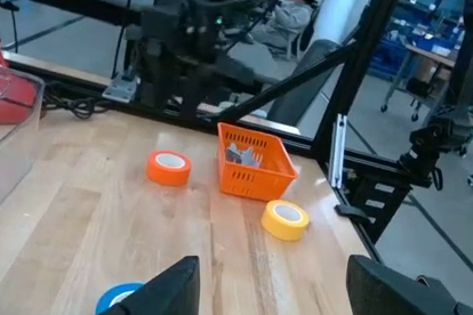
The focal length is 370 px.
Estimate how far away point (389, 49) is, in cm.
453.5
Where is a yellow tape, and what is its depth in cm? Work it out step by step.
Pixel: (285, 220)
Endpoints: (264, 212), (305, 229)
Apparent span = √((305 − 264)² + (229 − 212)²) = 44 px
Real span ≈ 5.8 cm
Distance = focal length × real span ÷ apparent span = 370 × 5.8 ÷ 44 = 48.8 cm
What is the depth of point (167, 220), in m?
0.448
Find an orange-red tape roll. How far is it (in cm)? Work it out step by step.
Pixel: (168, 166)
Endpoints: (147, 168), (190, 168)
Apparent span = 190 − 147 = 43 px
Real span ≈ 5.9 cm
Distance = focal length × real span ÷ apparent span = 370 × 5.9 ÷ 43 = 50.8 cm
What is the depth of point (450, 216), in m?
2.860
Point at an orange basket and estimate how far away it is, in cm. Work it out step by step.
Pixel: (262, 183)
Endpoints: (217, 157), (296, 172)
Apparent span = √((296 − 217)² + (172 − 157)²) = 80 px
Real span ≈ 11.8 cm
Distance = focal length × real span ÷ apparent span = 370 × 11.8 ÷ 80 = 54.6 cm
